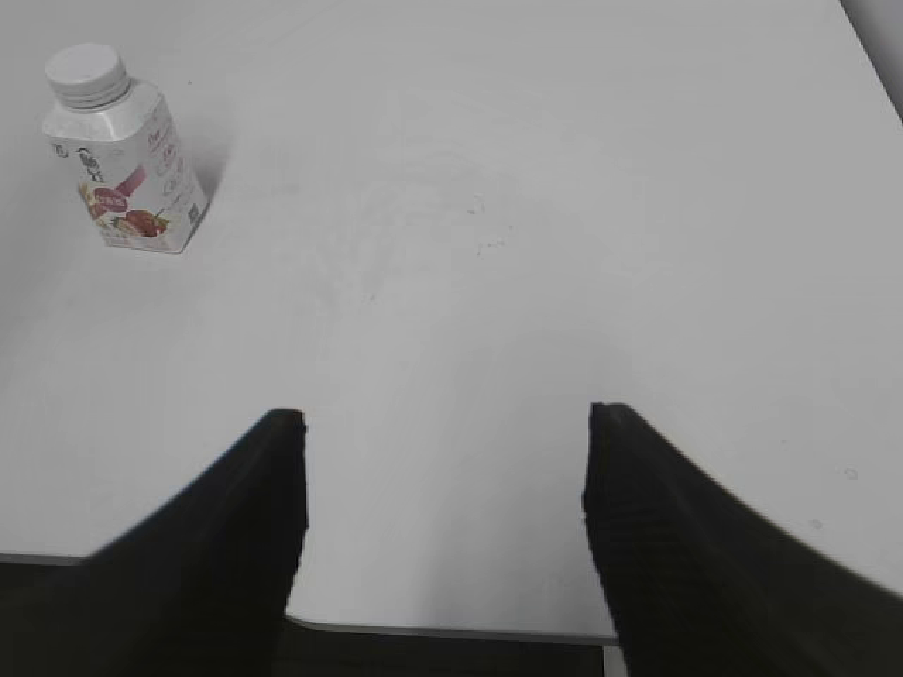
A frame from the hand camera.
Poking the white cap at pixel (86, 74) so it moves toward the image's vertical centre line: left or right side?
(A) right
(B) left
B
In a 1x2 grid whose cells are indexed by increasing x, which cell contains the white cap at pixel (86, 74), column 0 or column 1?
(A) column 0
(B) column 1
A
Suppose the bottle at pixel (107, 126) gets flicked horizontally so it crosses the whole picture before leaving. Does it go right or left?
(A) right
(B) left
A
